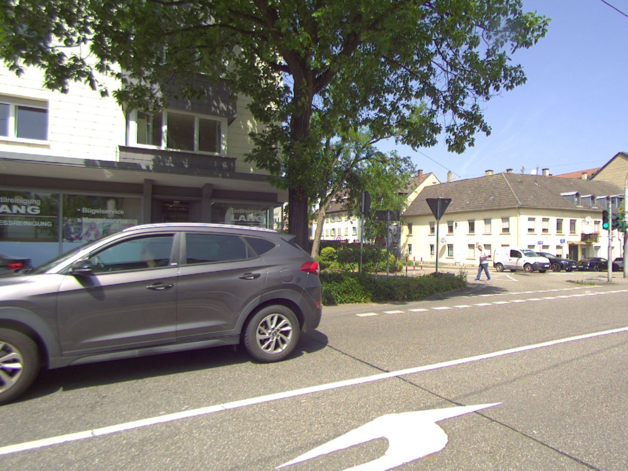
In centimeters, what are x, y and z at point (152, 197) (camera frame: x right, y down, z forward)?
(-611, -138, 1571)

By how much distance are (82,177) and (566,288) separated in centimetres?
1682

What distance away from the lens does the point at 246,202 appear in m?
20.2

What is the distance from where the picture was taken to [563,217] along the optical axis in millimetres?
42714

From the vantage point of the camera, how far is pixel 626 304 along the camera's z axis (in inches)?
354

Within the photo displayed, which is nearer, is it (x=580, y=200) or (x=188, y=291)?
(x=188, y=291)

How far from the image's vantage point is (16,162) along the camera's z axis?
41.3 feet

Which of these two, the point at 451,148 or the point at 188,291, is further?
the point at 451,148

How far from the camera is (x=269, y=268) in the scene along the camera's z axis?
4.99 metres

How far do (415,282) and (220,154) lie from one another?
28.1 feet

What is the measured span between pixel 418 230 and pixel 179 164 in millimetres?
46145

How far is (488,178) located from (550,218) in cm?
890

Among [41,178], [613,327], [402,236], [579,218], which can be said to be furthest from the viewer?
[402,236]

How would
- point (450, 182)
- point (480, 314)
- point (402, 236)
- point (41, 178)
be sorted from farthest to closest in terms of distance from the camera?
point (402, 236) > point (450, 182) > point (41, 178) > point (480, 314)

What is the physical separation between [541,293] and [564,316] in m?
4.24

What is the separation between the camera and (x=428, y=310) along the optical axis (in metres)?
8.32

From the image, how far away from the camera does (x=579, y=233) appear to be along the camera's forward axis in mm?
43086

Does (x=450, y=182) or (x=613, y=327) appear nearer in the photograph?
(x=613, y=327)

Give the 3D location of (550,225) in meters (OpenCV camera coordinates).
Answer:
(26.18, -1.04, 42.05)

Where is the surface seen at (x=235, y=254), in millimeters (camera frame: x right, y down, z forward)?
(-968, 225, 5018)

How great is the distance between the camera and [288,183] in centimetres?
965

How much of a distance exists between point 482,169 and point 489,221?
9.23m

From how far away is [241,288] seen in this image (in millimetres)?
4791
